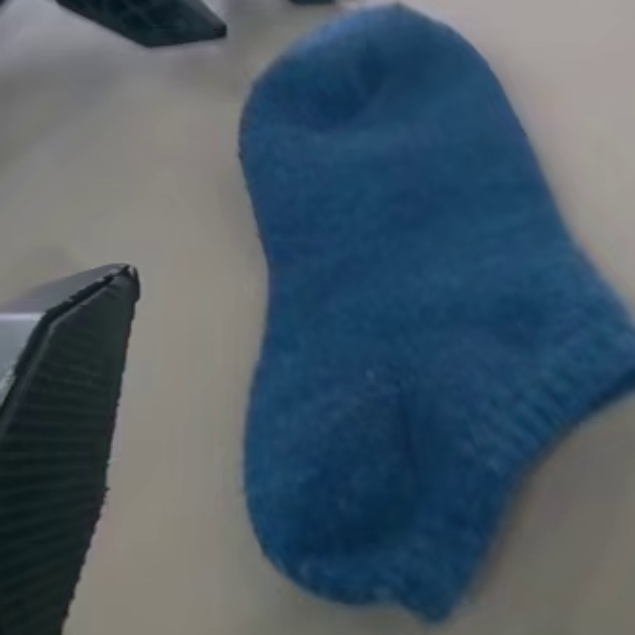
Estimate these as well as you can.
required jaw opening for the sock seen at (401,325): 9 centimetres
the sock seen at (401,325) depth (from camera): 18 centimetres
